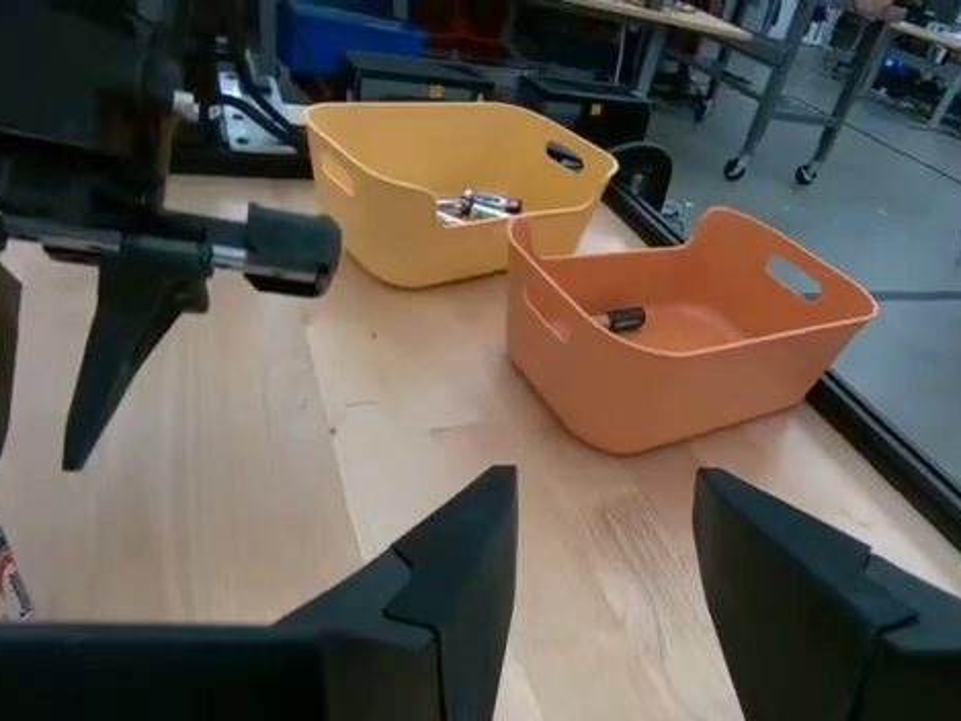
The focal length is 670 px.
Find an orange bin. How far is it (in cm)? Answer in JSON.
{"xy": [709, 371], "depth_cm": 32.7}
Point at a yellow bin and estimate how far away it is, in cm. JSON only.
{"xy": [404, 154], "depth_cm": 52.1}
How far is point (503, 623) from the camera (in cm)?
9.1
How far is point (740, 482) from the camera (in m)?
0.099
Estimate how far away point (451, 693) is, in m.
0.064
